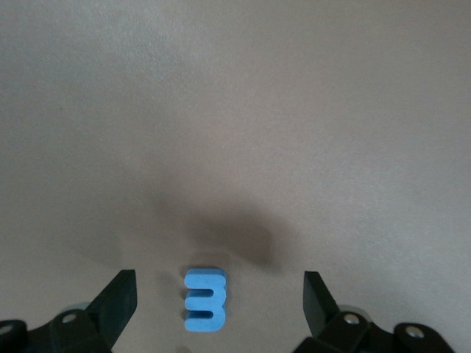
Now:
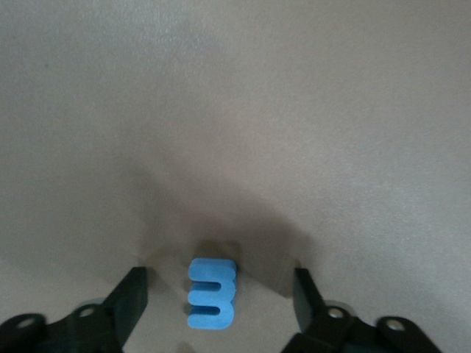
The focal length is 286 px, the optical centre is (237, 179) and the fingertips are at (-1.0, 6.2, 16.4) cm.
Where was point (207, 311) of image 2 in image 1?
[202, 316]
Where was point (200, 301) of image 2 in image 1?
[195, 307]
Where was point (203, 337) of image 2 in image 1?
[199, 340]
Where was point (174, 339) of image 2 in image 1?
[173, 343]
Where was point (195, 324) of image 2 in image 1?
[191, 328]
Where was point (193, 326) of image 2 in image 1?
[190, 330]
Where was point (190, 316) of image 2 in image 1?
[187, 321]
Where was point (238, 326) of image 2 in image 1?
[229, 328]
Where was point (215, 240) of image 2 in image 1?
[208, 252]
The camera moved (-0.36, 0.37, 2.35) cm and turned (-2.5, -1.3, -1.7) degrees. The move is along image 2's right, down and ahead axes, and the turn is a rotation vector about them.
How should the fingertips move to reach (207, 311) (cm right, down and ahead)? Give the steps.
In image 1: (202, 316)
Lens distortion: small, but the parallax is too slight for a reliable depth
Estimated depth ≈ 14.8 cm
Right of the camera = (x - centre x) · depth / focal length = (207 - 237) · 14.8 / 286 = -1.6 cm
Down from the camera = (y - centre y) · depth / focal length = (311 - 179) · 14.8 / 286 = 6.8 cm
Offset = (right, down, depth) - fingertips = (-1.6, 6.8, 14.8) - (-1.0, 6.2, 16.4) = (-0.6, 0.6, -1.6) cm
Would closing now pinch that exact spot? yes
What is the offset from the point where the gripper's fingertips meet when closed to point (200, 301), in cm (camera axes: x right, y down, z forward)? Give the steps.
In image 1: (195, 307)
Lens distortion: small, but the parallax is too slight for a reliable depth
Estimated depth ≈ 14.5 cm
Right of the camera = (x - centre x) · depth / focal length = (200 - 237) · 14.5 / 286 = -1.9 cm
Down from the camera = (y - centre y) · depth / focal length = (301 - 179) · 14.5 / 286 = 6.2 cm
Offset = (right, down, depth) - fingertips = (-1.9, 6.2, 14.5) - (-1.0, 6.2, 16.4) = (-0.9, 0.0, -1.9) cm
Would closing now pinch that exact spot? yes
